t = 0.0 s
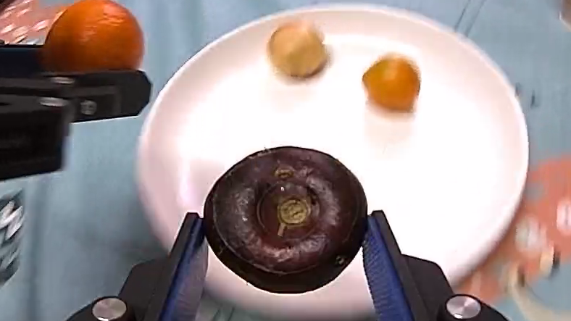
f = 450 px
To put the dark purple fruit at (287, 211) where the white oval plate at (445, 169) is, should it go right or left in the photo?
Right
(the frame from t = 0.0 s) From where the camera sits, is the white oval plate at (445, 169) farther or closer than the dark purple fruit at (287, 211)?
Farther
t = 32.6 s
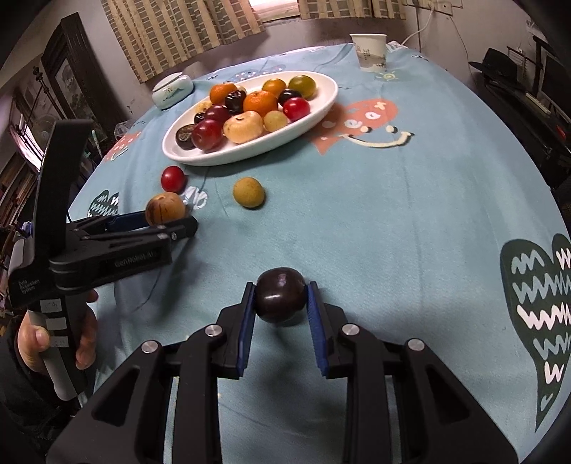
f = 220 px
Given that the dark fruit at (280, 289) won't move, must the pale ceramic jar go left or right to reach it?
Right
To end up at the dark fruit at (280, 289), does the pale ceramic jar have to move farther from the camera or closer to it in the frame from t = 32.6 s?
Closer
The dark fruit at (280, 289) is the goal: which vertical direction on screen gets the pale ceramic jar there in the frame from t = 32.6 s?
Down
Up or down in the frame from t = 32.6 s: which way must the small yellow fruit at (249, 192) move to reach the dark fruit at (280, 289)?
Down
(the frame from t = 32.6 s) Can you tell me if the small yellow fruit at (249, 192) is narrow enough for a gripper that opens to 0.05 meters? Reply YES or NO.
YES
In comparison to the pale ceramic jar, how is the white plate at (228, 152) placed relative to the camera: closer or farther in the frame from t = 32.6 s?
Closer
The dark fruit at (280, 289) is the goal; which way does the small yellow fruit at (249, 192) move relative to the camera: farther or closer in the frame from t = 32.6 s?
Closer
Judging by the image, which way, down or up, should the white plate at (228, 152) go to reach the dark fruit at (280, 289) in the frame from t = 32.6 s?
Down
